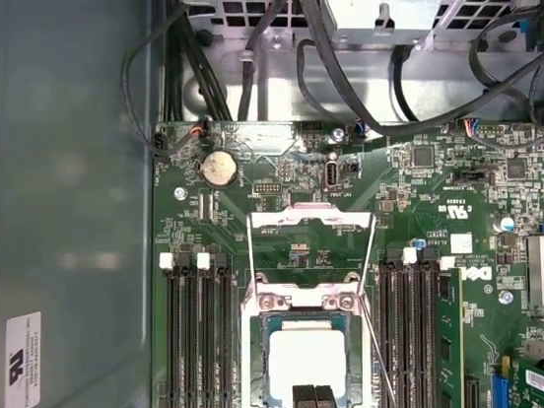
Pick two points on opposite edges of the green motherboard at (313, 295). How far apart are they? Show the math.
True size ≈ 22.8 cm
Opposite edges: (151, 293), (535, 298)
Size in pixels = √((535 − 151)² + (298 − 293)²) = 384 px
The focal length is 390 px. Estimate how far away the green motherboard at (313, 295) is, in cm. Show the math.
Depth = focal length × true size ÷ size in pixels = 390 × 22.8 ÷ 384 = 23.2 cm
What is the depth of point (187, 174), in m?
0.234
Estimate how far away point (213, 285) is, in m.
0.227
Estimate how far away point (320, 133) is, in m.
0.236
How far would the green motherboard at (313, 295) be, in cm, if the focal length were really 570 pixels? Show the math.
Depth = focal length × true size ÷ size in pixels = 570 × 22.8 ÷ 384 = 33.8 cm
